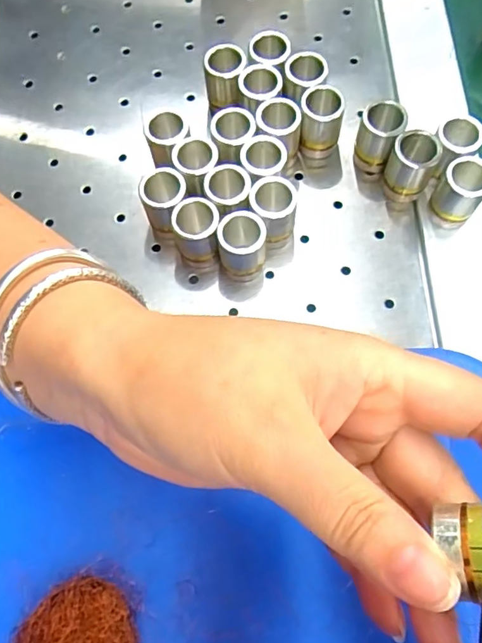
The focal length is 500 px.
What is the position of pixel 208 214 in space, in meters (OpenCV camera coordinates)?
(-0.016, -0.052, 0.248)

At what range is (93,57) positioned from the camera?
1.058 feet

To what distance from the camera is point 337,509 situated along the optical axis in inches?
4.64

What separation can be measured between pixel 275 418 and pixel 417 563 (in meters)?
0.047

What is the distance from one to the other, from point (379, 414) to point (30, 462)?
6.79 inches

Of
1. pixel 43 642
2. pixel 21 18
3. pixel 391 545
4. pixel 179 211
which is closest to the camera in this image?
pixel 391 545

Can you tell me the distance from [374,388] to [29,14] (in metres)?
0.335

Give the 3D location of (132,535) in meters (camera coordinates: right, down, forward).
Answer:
(-0.047, 0.093, 0.215)

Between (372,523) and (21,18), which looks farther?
(21,18)

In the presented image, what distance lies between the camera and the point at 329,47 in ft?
1.030

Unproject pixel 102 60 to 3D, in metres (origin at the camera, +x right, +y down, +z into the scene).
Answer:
(-0.086, -0.161, 0.321)

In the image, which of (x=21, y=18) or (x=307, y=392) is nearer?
(x=307, y=392)

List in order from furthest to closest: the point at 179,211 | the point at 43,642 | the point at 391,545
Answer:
the point at 179,211, the point at 43,642, the point at 391,545

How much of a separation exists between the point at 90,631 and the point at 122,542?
35 mm

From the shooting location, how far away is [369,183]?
0.288 meters

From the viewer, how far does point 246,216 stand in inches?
9.57

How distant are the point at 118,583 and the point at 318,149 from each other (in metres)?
0.236

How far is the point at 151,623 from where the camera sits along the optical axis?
204mm

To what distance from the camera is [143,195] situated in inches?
9.74

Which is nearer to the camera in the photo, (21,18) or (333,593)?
(333,593)

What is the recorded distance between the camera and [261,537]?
21.3cm

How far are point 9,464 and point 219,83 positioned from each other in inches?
8.75

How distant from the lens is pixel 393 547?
11.5 centimetres
